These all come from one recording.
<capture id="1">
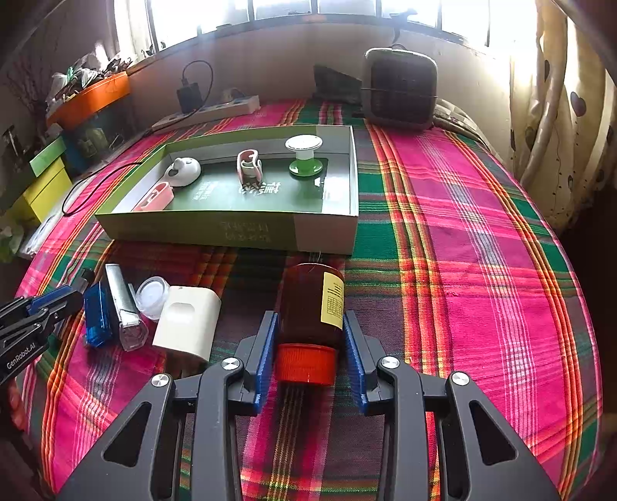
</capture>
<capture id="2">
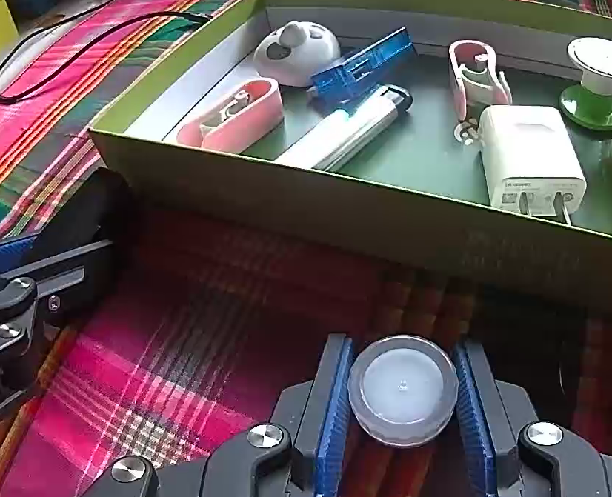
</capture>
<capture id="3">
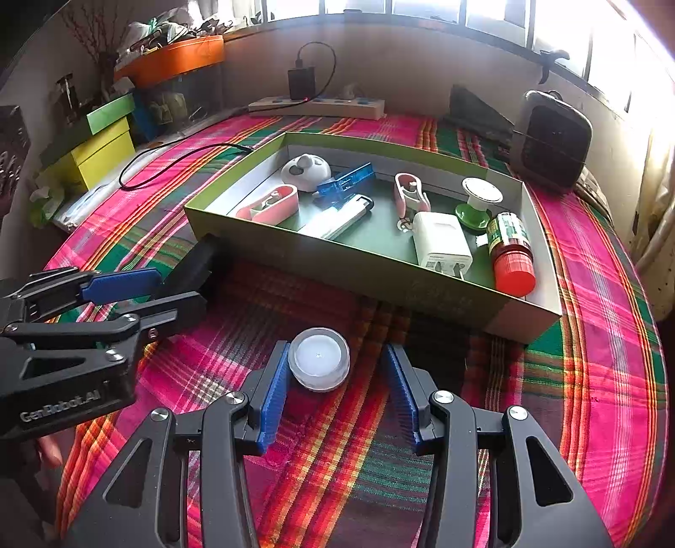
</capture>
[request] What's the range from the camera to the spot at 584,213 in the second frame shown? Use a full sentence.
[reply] The distance from the camera to the spot at 584,213 in the second frame shown comes out to 5.6 inches.
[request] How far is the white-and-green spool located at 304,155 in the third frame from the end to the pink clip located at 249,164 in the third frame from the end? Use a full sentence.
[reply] From the white-and-green spool located at 304,155 in the third frame from the end to the pink clip located at 249,164 in the third frame from the end it is 2.2 inches.
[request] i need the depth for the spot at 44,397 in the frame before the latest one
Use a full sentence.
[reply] The camera is separated from the spot at 44,397 in the frame before the latest one by 5.6 inches.
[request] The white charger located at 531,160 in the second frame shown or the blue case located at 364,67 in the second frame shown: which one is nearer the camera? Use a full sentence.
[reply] Of the white charger located at 531,160 in the second frame shown and the blue case located at 364,67 in the second frame shown, the lower depth value goes to the white charger.
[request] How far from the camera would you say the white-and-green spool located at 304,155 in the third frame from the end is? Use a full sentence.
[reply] Seen from the camera, the white-and-green spool located at 304,155 in the third frame from the end lies at a depth of 8.0 inches.
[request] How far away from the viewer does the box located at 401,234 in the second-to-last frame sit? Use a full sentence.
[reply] The camera depth at the box located at 401,234 in the second-to-last frame is 5.2 inches.
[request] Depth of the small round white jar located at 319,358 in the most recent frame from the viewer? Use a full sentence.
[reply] The distance from the camera to the small round white jar located at 319,358 in the most recent frame is 4.3 inches.
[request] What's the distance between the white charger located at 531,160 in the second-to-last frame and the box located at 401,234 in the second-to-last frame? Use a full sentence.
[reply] Measured in 3D, the distance from the white charger located at 531,160 in the second-to-last frame to the box located at 401,234 in the second-to-last frame is 2.0 inches.
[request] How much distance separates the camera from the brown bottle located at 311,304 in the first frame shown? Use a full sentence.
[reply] From the lens, the brown bottle located at 311,304 in the first frame shown is about 4.1 inches away.
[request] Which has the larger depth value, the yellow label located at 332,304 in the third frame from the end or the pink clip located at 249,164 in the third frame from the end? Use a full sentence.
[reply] Of the yellow label located at 332,304 in the third frame from the end and the pink clip located at 249,164 in the third frame from the end, the more distant from the viewpoint is the pink clip.
